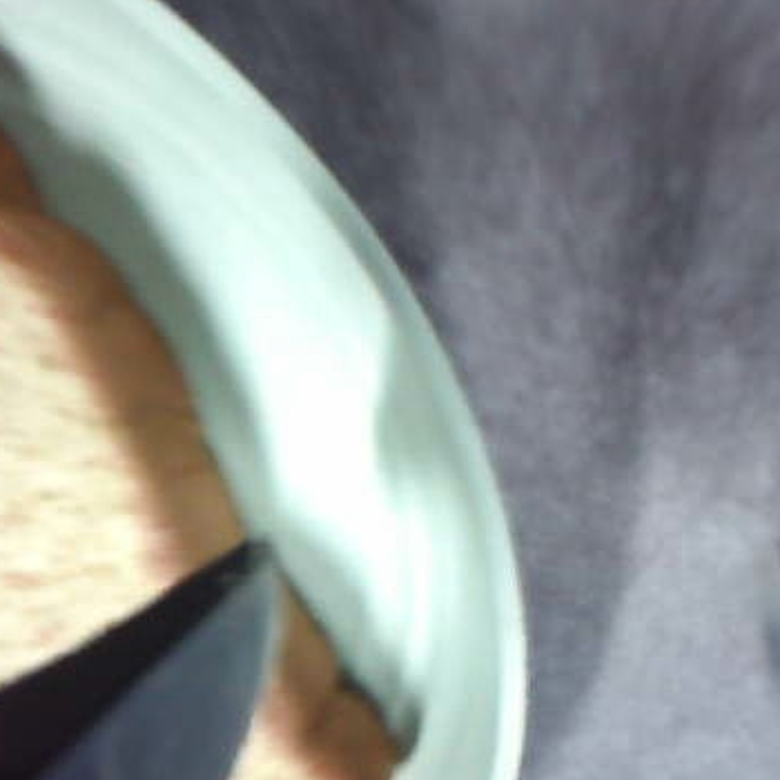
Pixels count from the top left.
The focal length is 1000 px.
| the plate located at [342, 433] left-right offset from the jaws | 3 centimetres to the left |
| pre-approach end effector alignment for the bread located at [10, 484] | 7 centimetres to the left and 0 centimetres up |
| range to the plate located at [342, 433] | 15 centimetres |
